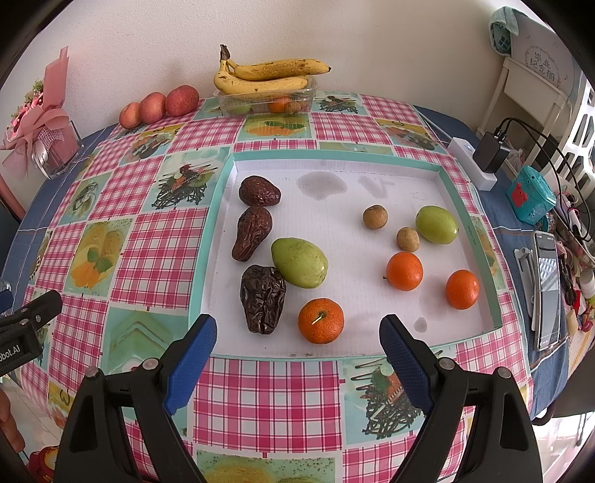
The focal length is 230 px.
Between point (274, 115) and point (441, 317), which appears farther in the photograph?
point (274, 115)

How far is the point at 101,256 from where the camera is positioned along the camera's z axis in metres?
0.214

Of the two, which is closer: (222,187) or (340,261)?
(340,261)

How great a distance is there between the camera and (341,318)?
0.536 ft

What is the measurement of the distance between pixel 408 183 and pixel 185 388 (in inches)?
12.29

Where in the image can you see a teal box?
(530,195)

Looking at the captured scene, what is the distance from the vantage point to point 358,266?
0.209 m

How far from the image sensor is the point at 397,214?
0.241 metres

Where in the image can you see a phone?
(547, 290)

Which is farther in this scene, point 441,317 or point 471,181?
point 471,181

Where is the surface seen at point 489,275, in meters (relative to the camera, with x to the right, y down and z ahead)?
(0.203, 0.021, 0.176)

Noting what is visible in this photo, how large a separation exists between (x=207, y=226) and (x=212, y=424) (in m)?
0.177

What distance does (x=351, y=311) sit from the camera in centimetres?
18.9

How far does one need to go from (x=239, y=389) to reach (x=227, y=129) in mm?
366

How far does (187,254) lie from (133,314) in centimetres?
8.7

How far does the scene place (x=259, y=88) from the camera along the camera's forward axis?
0.987 feet

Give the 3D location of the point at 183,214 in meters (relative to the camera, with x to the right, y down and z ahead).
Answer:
(-0.133, -0.049, 0.243)

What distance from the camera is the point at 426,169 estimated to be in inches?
10.26

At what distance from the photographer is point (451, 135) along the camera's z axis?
36.5 cm
